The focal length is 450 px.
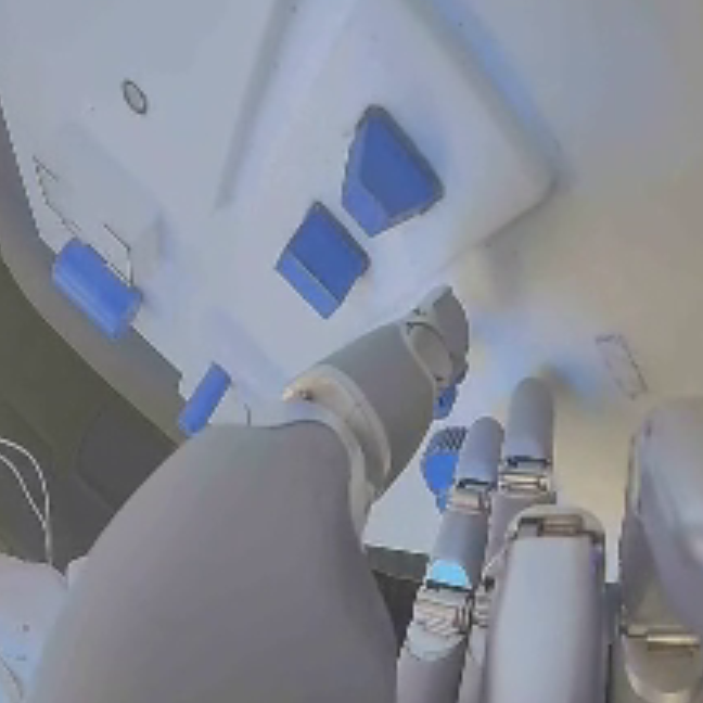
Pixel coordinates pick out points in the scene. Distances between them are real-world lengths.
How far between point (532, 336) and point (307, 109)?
8.2 cm

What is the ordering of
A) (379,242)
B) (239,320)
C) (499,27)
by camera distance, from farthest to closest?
(239,320), (379,242), (499,27)

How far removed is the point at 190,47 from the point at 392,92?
6.4 centimetres

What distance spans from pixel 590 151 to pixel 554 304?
39 millimetres

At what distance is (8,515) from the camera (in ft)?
3.291

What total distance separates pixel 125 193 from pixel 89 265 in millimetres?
107

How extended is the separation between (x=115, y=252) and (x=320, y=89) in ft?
0.539

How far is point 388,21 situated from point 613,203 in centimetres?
5.8

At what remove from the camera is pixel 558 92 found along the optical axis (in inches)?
3.32

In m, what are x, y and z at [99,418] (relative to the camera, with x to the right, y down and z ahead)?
(-0.814, 0.132, 1.298)

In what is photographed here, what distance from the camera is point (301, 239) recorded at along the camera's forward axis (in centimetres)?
13.1

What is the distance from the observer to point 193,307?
0.258m

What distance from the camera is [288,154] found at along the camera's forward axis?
131 mm

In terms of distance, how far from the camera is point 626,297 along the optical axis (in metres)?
0.103

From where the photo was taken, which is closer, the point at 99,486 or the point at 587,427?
the point at 587,427

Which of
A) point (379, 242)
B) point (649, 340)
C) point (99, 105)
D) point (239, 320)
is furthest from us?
point (239, 320)

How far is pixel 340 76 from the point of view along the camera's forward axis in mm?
105

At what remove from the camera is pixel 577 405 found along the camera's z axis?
0.132 meters

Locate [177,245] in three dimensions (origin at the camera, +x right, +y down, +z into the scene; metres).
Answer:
(-0.088, -0.046, 0.220)

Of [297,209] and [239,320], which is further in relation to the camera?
[239,320]

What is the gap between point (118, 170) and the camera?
0.200 metres

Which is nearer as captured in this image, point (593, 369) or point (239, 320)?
point (593, 369)

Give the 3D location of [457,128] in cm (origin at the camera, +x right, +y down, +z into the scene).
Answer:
(2.3, -4.1, 9.7)
